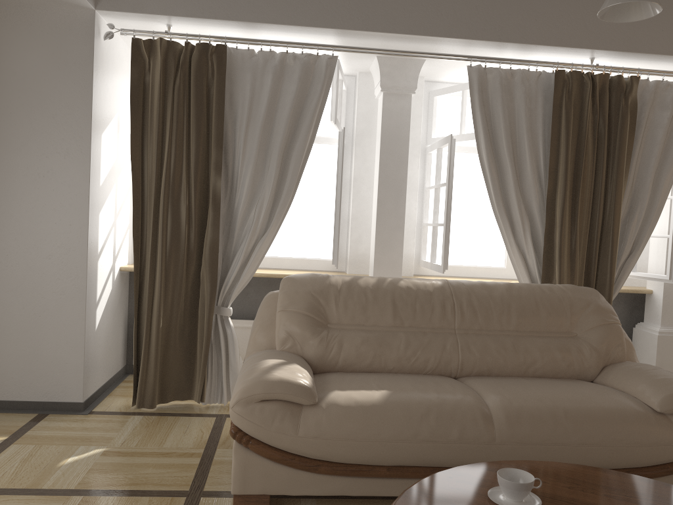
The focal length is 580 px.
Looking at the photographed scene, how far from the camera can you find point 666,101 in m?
3.76

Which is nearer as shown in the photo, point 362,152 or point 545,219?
point 545,219

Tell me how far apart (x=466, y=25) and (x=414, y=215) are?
1434 millimetres

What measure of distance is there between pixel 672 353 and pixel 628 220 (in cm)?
112

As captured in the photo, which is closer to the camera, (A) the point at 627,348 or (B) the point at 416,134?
(A) the point at 627,348

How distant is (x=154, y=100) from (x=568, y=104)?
2.52 m

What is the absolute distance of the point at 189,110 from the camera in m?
3.49

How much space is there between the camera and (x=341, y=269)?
449 centimetres

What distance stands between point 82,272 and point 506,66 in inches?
119

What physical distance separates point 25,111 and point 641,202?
378 centimetres

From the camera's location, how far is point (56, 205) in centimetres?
332

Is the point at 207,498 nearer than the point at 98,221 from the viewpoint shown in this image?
Yes

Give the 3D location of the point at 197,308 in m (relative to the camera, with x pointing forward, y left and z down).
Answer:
(3.63, 0.87, 0.35)

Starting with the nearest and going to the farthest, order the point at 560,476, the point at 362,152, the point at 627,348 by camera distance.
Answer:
1. the point at 560,476
2. the point at 627,348
3. the point at 362,152

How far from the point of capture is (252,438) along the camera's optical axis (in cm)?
228

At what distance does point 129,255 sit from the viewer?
4.24m

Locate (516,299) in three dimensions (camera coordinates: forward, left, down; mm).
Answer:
(3022, -932, 244)

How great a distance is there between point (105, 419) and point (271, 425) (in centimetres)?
151

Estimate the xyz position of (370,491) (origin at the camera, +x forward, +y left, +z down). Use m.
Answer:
(2.34, -0.14, 0.96)

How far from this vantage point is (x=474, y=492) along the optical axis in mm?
1725

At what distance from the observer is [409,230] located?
4401 mm

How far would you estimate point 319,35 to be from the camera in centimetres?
352

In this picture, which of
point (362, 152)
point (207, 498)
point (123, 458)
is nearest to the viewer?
point (207, 498)
